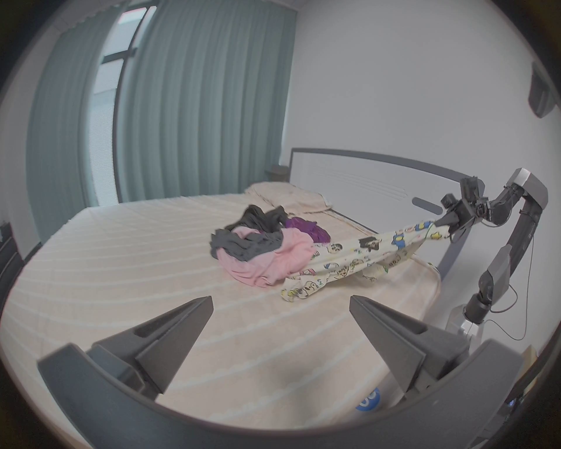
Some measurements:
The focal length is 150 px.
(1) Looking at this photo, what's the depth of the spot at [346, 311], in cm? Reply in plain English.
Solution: The estimated depth of the spot at [346, 311] from the camera is 35.2 cm.
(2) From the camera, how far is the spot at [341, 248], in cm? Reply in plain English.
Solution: The spot at [341, 248] appears at a camera distance of 40.9 cm.
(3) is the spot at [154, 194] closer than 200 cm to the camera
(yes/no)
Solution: Yes
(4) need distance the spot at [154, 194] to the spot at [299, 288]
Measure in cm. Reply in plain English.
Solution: Measured in 3D, the distance from the spot at [154, 194] to the spot at [299, 288] is 163.8 cm.
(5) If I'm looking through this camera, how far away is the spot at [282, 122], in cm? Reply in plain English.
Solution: The camera is separated from the spot at [282, 122] by 155.6 cm.
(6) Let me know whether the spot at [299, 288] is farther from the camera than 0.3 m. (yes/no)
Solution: Yes
